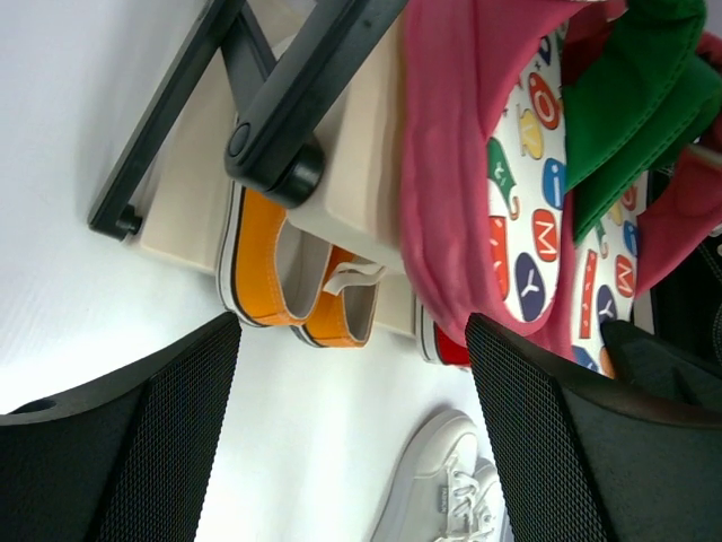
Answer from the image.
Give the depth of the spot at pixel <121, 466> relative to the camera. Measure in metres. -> 0.077 m
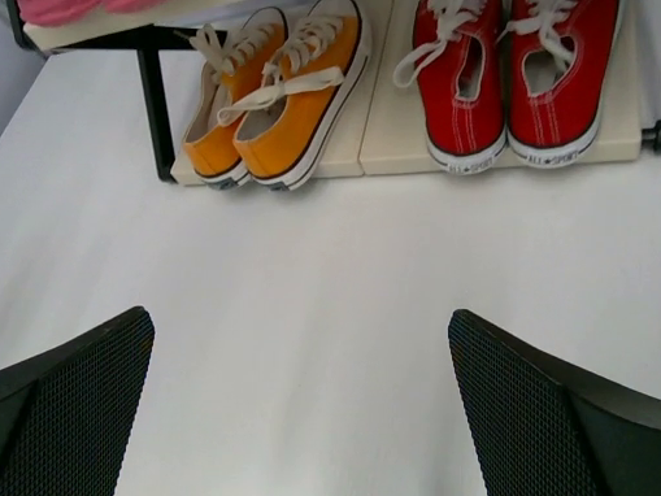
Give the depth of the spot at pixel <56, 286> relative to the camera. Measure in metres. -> 0.594 m
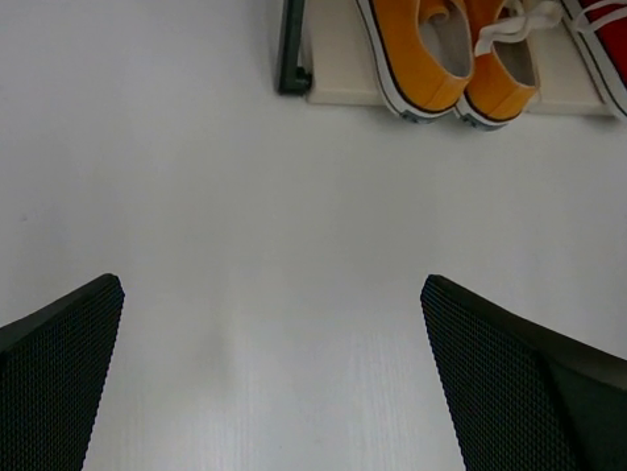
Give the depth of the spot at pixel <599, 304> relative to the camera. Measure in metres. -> 0.503 m
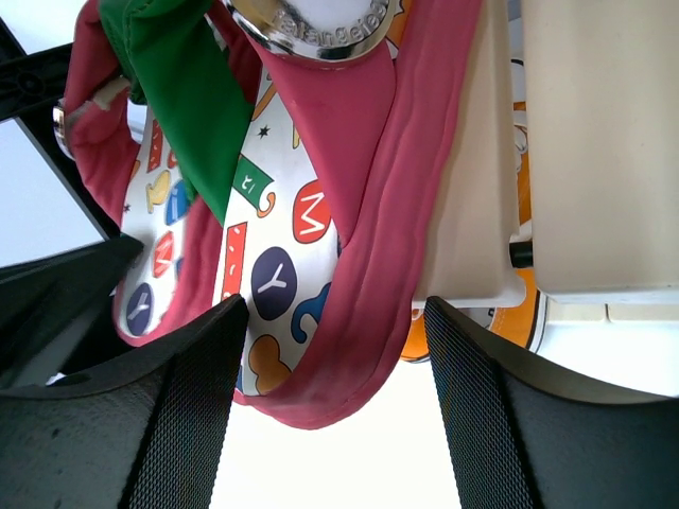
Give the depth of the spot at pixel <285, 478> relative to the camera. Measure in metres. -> 0.481 m
